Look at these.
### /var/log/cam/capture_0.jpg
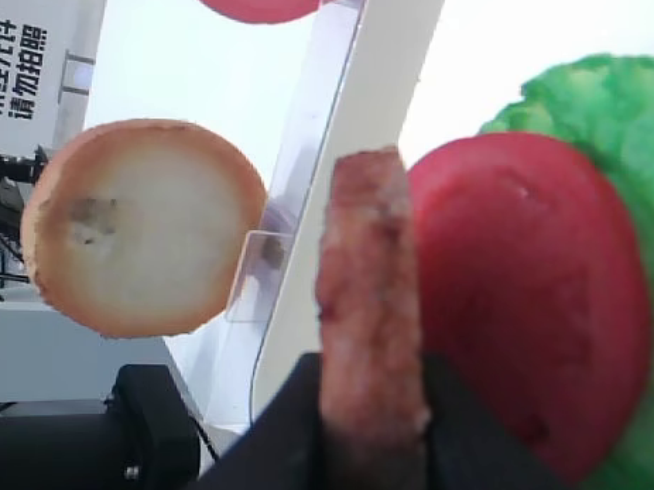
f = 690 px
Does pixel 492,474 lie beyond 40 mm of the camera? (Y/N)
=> Y
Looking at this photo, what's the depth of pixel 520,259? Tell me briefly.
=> Around 144 mm.
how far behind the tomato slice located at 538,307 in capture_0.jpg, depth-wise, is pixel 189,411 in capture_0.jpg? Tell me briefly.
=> About 299 mm.
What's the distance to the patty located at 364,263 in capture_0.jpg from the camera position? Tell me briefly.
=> I'd estimate 93 mm.
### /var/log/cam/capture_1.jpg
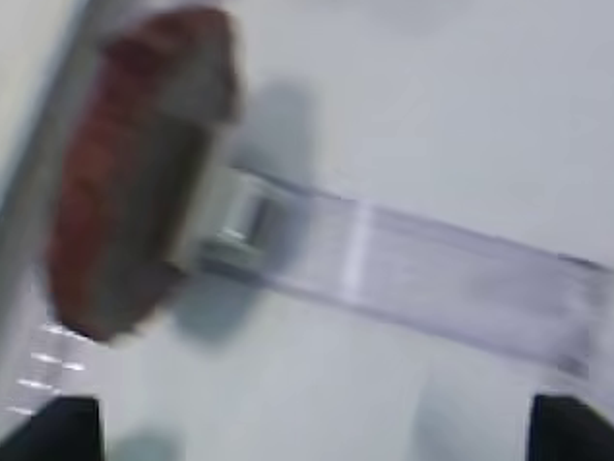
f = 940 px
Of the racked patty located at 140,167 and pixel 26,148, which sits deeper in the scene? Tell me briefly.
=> Pixel 26,148 is the more distant one.
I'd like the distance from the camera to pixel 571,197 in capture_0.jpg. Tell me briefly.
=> Its depth is about 134 mm.
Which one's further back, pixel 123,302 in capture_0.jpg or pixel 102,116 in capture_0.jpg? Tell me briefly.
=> Pixel 102,116 in capture_0.jpg is farther.
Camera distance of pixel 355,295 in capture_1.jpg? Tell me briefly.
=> The camera is 283 mm from pixel 355,295 in capture_1.jpg.
